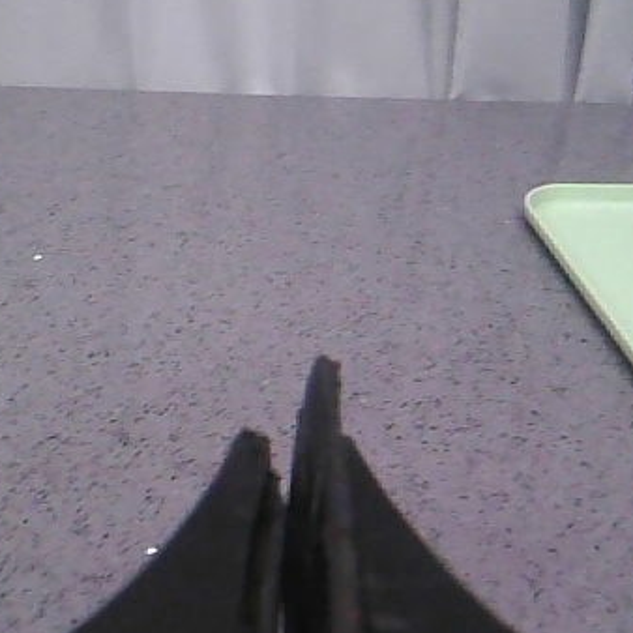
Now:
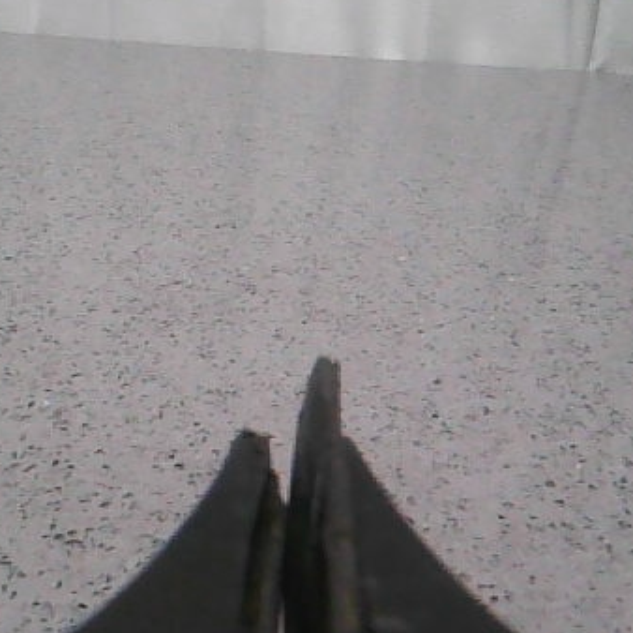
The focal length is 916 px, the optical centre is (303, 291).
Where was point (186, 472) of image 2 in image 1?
out of view
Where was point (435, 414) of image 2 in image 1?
hidden
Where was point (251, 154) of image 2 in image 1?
[118, 242]
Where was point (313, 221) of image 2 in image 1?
[175, 334]
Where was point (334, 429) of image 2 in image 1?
on the gripper
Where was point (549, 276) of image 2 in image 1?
[390, 388]
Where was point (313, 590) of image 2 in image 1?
on the gripper
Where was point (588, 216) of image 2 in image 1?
[432, 304]
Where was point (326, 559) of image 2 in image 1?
on the gripper
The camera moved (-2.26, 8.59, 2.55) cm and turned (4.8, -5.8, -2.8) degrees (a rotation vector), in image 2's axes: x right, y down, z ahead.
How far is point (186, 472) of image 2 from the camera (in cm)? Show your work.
In image 1: out of view, so can't triangulate
Depth by eye ≈ 24.2 cm
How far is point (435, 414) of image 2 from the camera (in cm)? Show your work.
In image 1: hidden, so can't triangulate
Depth by eye ≈ 27.4 cm
